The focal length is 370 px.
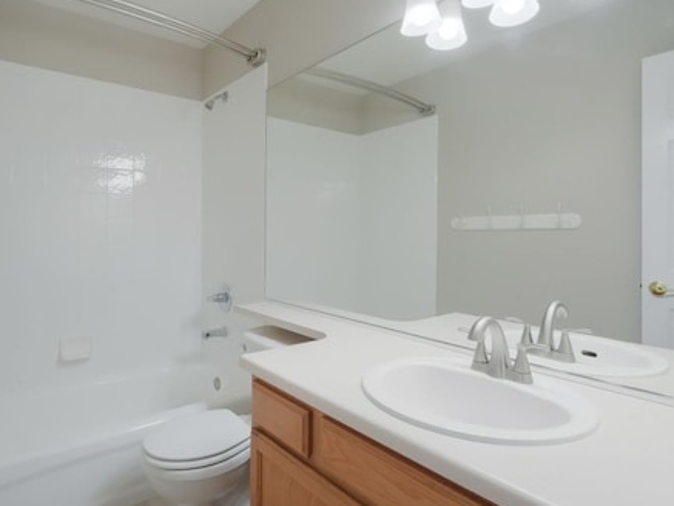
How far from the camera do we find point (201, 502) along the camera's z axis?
1381 mm

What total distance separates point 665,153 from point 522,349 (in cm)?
53

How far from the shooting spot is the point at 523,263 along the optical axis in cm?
112

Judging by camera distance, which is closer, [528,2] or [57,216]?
[528,2]

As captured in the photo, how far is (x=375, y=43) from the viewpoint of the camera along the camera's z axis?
1421 mm

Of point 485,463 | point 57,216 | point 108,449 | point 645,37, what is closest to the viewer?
point 485,463

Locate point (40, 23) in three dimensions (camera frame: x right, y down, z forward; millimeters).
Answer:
(-1586, -1224, 1768)

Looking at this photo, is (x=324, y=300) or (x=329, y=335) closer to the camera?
(x=329, y=335)

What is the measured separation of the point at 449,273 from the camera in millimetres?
1285

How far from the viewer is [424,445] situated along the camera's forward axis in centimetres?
65

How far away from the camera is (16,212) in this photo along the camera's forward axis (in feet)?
5.74

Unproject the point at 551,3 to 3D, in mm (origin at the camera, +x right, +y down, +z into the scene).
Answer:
(565, -670, 1030)

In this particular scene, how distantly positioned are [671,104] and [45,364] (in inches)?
105

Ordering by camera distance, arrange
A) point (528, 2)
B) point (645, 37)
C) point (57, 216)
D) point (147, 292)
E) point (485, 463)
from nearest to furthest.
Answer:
1. point (485, 463)
2. point (645, 37)
3. point (528, 2)
4. point (57, 216)
5. point (147, 292)

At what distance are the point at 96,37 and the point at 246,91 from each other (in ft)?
3.02

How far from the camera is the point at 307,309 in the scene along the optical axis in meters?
1.72

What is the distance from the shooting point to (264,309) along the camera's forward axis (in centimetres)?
172

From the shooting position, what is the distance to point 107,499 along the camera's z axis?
62.4 inches

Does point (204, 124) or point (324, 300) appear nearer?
point (324, 300)

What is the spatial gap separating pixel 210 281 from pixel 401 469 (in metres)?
1.91

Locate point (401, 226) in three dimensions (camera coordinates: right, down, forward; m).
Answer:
(0.23, -0.11, 1.43)

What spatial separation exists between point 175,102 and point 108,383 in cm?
174

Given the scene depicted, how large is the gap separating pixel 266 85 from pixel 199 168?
0.81 meters
